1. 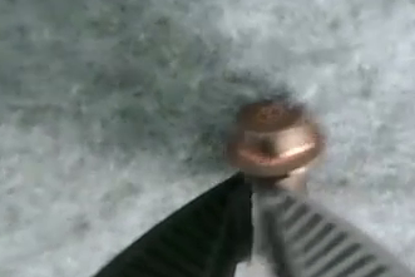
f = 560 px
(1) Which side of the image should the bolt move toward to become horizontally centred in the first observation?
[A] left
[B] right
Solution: A
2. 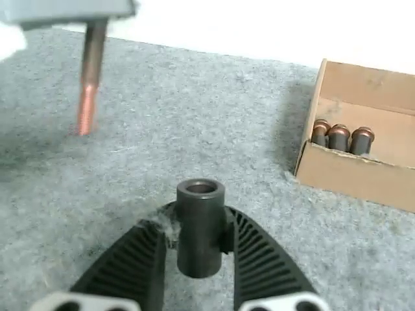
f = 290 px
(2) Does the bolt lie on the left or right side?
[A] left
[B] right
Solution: A
